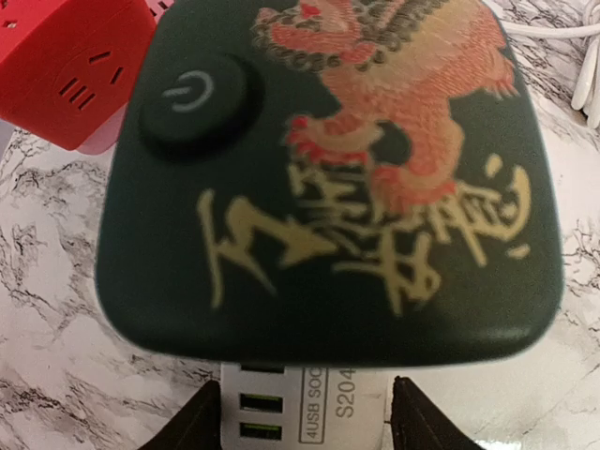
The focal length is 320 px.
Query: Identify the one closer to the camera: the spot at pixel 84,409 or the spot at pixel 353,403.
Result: The spot at pixel 353,403
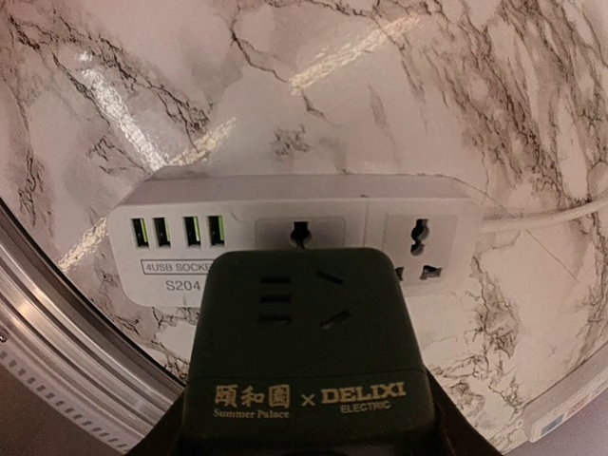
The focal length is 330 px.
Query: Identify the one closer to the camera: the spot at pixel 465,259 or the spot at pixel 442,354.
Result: The spot at pixel 465,259
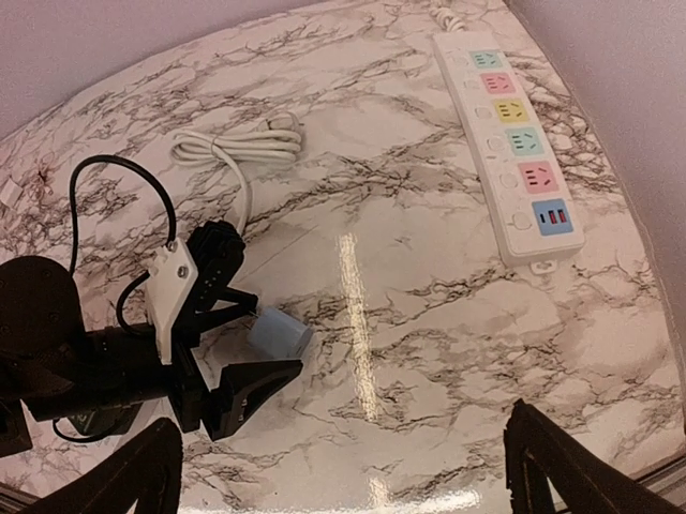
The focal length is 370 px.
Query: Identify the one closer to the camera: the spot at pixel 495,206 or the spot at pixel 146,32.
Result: The spot at pixel 495,206
